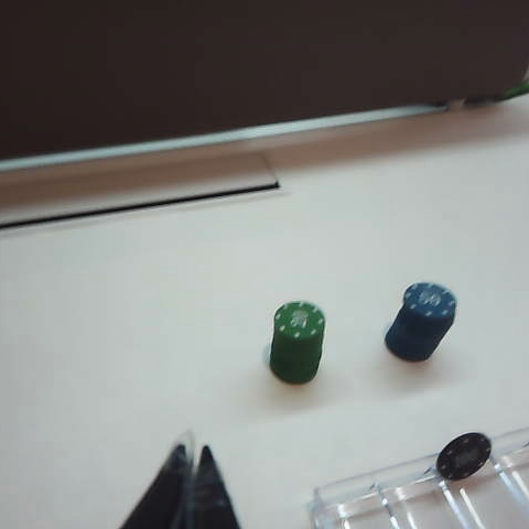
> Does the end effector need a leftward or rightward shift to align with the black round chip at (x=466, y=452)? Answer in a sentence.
To bring the tool in line with the black round chip at (x=466, y=452), nudge it right.
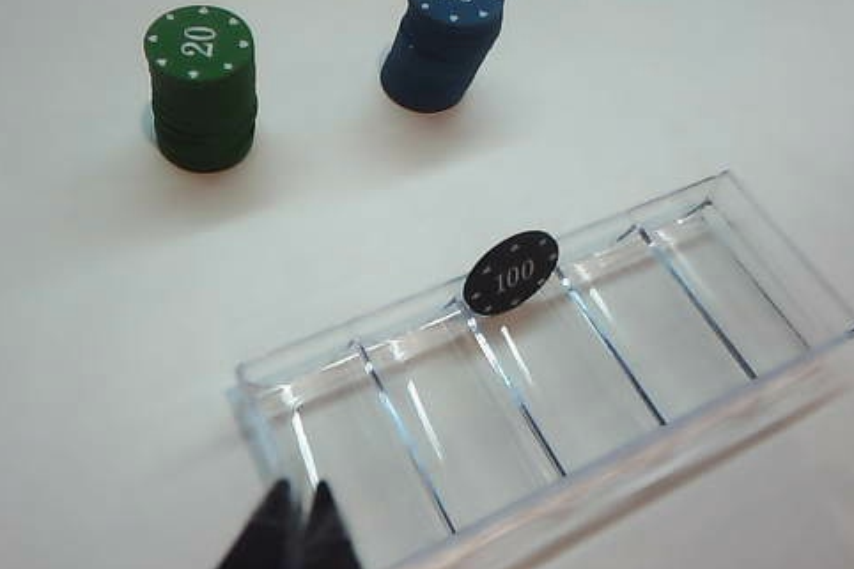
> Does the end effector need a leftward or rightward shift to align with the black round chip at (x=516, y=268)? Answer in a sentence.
To bring the tool in line with the black round chip at (x=516, y=268), nudge it right.
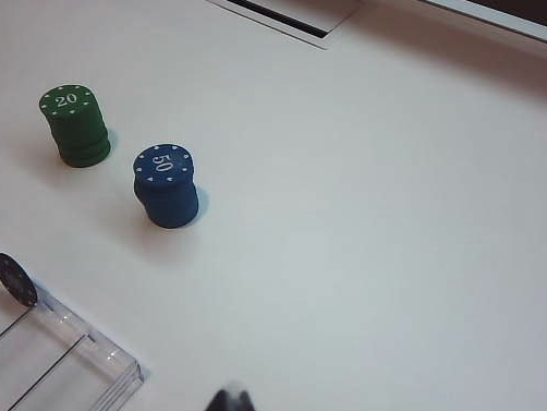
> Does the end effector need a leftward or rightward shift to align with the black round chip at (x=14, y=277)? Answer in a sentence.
To bring the tool in line with the black round chip at (x=14, y=277), nudge it left.
